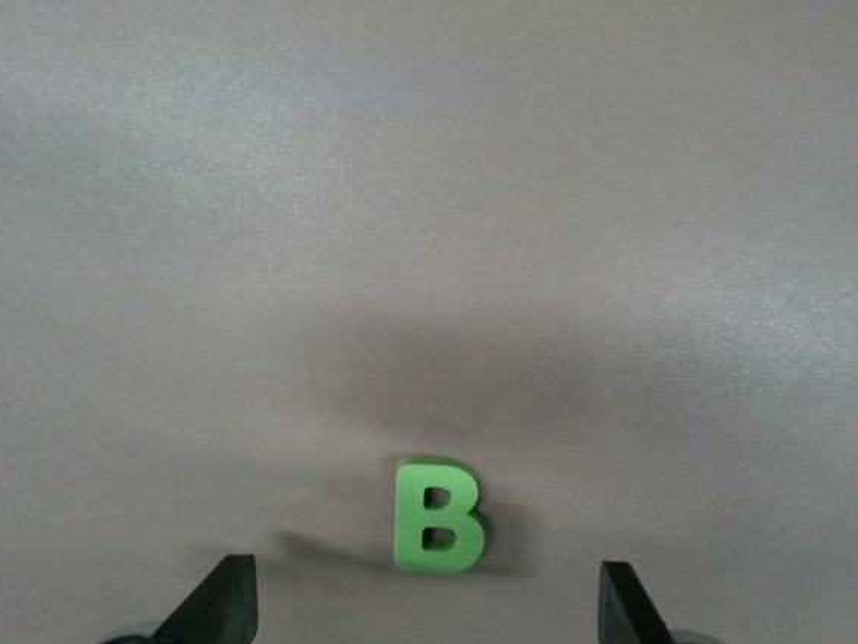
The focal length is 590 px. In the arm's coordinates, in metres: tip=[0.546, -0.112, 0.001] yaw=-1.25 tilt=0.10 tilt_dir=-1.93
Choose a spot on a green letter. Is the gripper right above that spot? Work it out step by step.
Green letter: at (438, 533)
Where the gripper would land: (428, 575)
Gap right in the image: about 0.004 m
Gap up in the image: about 0.015 m
Image right, in the arm's axes = (cos(yaw), sin(yaw)) = (cos(-1.25), sin(-1.25)) = (0.315, -0.949)
Image up, in the arm's axes = (-sin(yaw), cos(yaw)) = (0.949, 0.315)
Move = gap right * image right + gap up * image up = 0.004 * (0.315, -0.949) + 0.015 * (0.949, 0.315) = (0.015, 0.001) m
New position = tip + move = (0.546, -0.112) + (0.015, 0.001) = (0.561, -0.111) m
Distance to move = sqrt(0.015^2 + 0.001^2) = 0.015 m
Lined up (within 0.02 m)? 0.015 < 0.02, so yes
